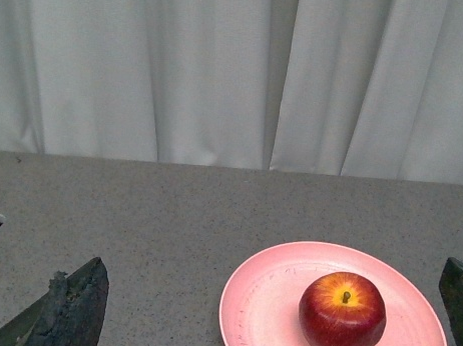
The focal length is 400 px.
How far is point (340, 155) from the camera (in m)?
0.699
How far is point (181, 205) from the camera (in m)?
0.612
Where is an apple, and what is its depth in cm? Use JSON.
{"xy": [341, 307], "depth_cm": 36.1}
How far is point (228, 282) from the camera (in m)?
0.439
